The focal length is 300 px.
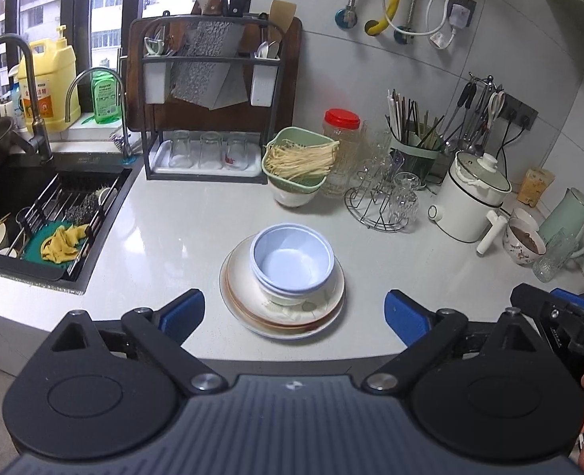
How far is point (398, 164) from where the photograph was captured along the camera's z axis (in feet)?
2.27

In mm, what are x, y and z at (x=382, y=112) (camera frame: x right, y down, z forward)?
(251, -342, 749)

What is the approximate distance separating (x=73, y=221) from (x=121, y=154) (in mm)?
222

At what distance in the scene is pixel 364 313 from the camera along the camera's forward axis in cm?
48.8

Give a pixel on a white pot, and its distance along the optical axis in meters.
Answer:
(471, 201), 0.602 meters

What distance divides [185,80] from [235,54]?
0.11 meters

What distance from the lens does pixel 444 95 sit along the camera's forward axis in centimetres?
71.3

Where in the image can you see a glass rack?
(383, 204)

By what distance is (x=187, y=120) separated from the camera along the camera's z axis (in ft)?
2.10

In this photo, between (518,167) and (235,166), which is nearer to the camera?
(235,166)

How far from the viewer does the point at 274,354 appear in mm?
408

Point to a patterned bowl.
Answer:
[523,244]

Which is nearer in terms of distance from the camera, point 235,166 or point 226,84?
point 226,84

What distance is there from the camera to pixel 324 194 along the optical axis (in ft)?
2.32

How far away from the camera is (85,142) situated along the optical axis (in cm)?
70.0

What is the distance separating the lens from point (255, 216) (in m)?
0.61

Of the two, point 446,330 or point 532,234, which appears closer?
point 446,330

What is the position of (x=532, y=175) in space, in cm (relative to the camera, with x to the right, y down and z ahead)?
(96.0, -23.3, 88.6)

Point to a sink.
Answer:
(36, 212)

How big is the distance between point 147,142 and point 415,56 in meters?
0.72

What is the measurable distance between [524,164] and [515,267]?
54.5cm
